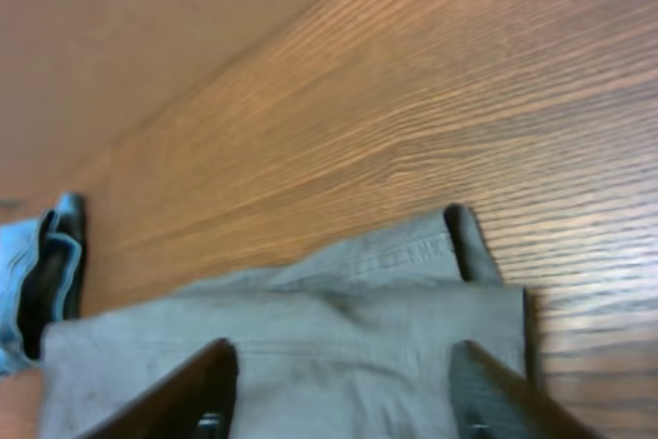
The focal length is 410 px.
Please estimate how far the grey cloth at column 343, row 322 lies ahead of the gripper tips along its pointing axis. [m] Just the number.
0.117

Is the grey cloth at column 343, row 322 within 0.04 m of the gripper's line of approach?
No

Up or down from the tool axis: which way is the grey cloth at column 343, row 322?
down

